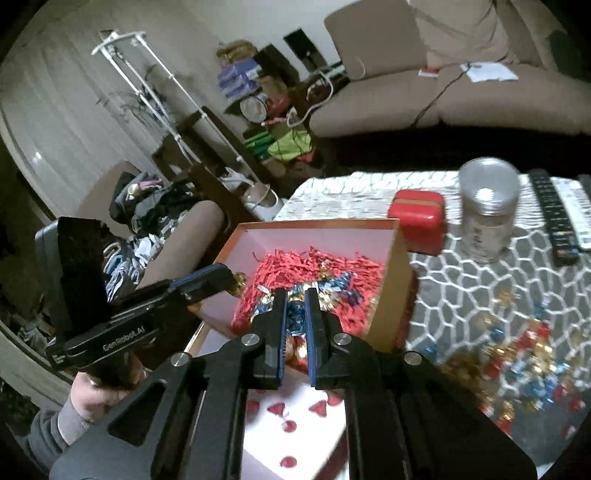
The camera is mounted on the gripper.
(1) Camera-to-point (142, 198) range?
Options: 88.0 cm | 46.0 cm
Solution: 88.0 cm
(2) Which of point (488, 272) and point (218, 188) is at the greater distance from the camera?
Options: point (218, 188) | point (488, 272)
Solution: point (218, 188)
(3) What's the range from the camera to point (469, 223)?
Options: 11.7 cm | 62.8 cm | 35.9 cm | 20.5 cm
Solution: 20.5 cm
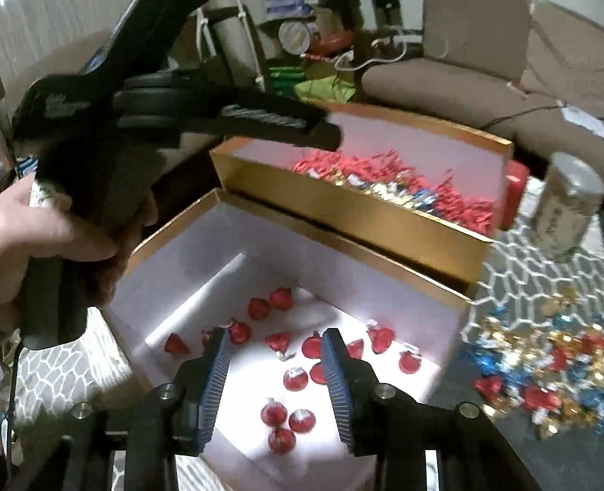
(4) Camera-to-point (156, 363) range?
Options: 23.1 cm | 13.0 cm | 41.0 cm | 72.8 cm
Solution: 23.1 cm
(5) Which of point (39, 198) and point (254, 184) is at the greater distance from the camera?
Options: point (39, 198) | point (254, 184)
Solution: point (254, 184)
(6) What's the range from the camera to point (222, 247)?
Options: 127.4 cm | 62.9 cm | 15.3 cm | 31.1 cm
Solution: 31.1 cm
